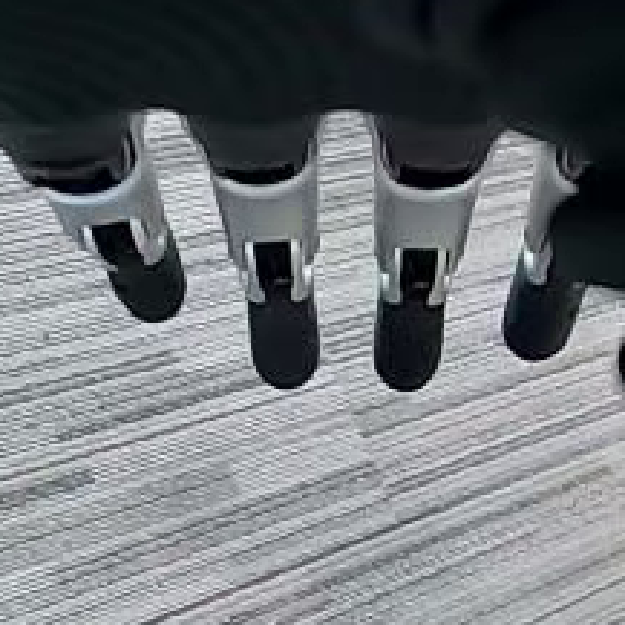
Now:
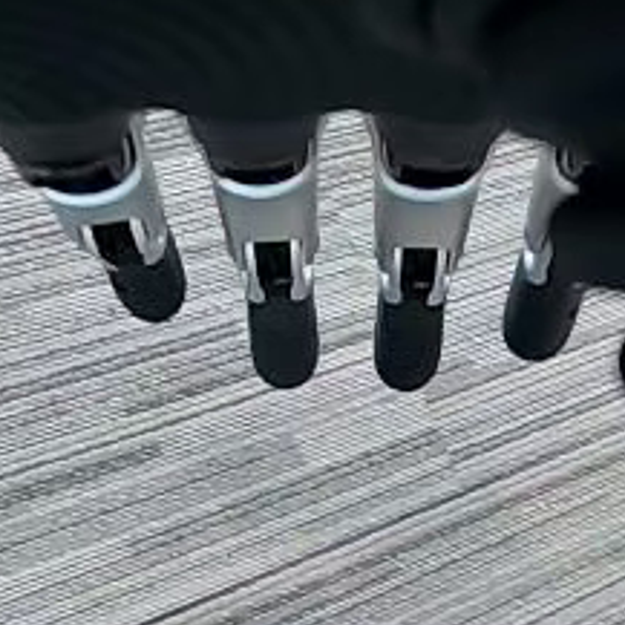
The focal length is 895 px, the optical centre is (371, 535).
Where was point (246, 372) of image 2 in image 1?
[181, 401]
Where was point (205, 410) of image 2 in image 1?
[138, 438]
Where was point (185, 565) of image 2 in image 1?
[114, 594]
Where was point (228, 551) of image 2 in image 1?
[159, 580]
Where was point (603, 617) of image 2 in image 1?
out of view
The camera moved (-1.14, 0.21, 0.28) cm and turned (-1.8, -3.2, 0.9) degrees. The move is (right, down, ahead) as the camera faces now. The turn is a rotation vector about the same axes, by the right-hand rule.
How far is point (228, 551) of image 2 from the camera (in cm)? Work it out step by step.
Match in image 1: (159, 580)
Lens distortion: small
With the camera's turn undone = (159, 580) rotated by (1.8, 3.2, -0.9) degrees = (212, 554)
Parallax in x = 212 - 228 = -16 px
Pixels from centre = 212 - 371 = -159 px
Depth = (focal length * move right - pixels from centre * move ahead) / parallax = (895 * (-1.14) - (-159) * 0.28) / (-16) = (-1020.3 - (-44.52)) / (-16) = -975.78 / (-16) = 61.0 cm
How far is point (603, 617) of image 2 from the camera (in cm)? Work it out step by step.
Match in image 1: out of view, so can't triangulate
Depth: about 70.7 cm
